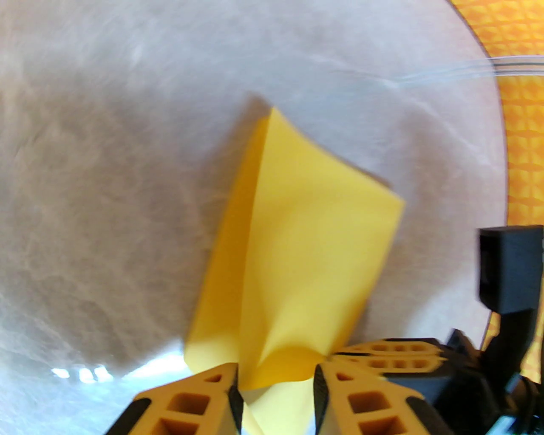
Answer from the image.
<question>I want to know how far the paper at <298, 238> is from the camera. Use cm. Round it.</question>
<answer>Roughly 13 cm.</answer>
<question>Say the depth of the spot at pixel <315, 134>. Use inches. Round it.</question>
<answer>Depth: 5 in.</answer>
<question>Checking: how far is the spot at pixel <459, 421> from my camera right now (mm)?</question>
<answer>Somewhere near 94 mm.</answer>
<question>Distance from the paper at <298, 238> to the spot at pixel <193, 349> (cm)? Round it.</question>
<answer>They're about 7 cm apart.</answer>
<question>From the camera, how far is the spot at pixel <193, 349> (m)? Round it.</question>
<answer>About 0.11 m from the camera.</answer>
